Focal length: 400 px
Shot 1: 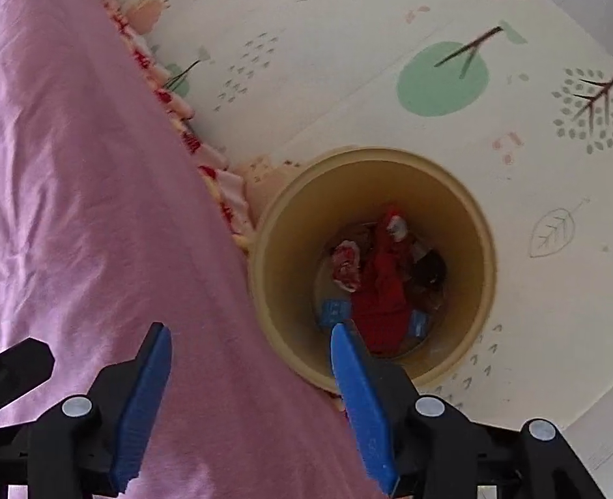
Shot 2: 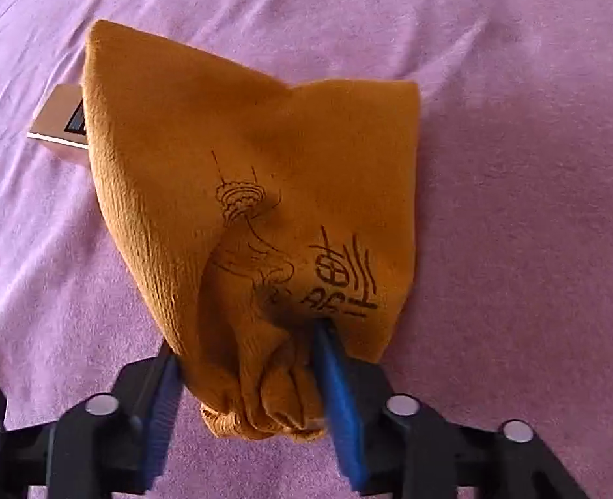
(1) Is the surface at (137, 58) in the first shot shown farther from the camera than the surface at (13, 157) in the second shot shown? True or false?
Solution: True.
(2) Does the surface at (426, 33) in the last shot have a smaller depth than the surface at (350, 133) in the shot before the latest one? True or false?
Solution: True.
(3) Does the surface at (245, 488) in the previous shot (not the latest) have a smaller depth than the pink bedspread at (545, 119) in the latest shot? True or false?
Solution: False.
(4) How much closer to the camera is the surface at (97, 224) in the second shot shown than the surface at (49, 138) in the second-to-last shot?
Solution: 10 cm.
